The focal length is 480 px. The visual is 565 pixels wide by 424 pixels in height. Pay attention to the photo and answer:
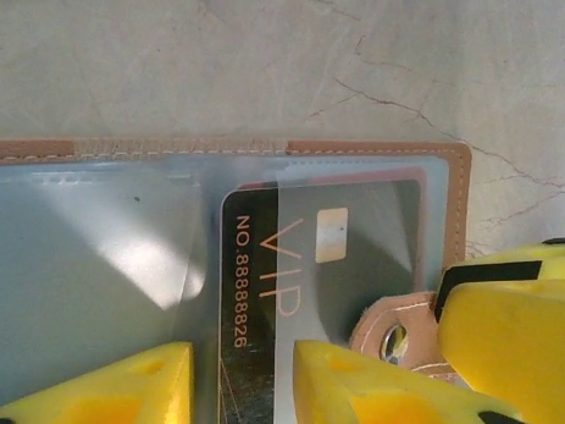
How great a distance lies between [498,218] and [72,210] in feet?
0.39

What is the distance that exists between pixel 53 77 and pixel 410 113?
82 mm

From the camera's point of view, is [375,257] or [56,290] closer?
[56,290]

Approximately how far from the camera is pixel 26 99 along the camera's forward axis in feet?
0.24

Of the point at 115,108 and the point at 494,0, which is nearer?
the point at 115,108

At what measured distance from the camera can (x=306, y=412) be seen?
0.267 feet

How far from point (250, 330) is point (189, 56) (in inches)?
2.09

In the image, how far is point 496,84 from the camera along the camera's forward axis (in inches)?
5.33

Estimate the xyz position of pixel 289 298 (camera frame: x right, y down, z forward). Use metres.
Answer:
(0.001, 0.017, 0.098)

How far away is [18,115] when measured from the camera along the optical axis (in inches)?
2.87

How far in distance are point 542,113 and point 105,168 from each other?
131 mm

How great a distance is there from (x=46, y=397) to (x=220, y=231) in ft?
0.13

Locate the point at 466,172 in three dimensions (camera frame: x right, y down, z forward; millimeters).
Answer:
(50, -11, 134)

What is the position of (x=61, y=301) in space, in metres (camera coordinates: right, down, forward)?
(-0.038, 0.015, 0.080)

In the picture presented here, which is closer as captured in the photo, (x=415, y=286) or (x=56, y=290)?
(x=56, y=290)

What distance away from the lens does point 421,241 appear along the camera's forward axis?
4.81 inches

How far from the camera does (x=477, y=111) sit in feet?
0.44

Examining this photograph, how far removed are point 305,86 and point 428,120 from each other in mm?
39

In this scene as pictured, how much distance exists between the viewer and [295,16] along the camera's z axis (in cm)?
9.7

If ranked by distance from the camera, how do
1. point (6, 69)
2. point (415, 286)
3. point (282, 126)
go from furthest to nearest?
point (415, 286)
point (282, 126)
point (6, 69)

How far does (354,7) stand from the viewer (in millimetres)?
105

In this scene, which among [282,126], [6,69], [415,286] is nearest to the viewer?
[6,69]

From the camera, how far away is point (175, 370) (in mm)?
77
